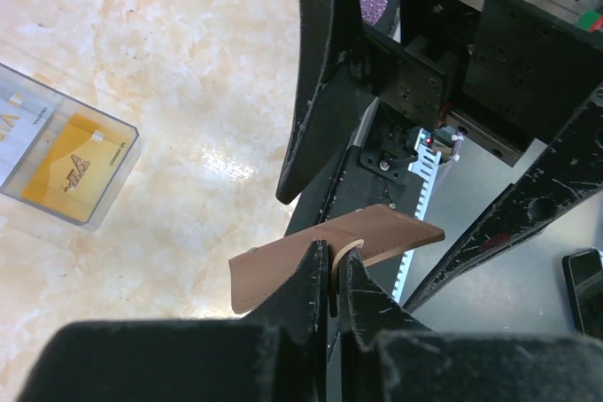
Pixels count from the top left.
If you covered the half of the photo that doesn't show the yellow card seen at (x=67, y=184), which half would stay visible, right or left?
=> Left
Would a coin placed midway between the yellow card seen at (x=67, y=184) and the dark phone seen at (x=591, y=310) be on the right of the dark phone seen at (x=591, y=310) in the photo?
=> No
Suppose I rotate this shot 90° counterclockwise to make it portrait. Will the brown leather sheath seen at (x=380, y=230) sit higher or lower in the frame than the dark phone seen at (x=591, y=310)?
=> Lower
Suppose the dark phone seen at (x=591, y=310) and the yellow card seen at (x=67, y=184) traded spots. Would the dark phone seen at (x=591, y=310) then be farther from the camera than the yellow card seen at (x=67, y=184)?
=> No
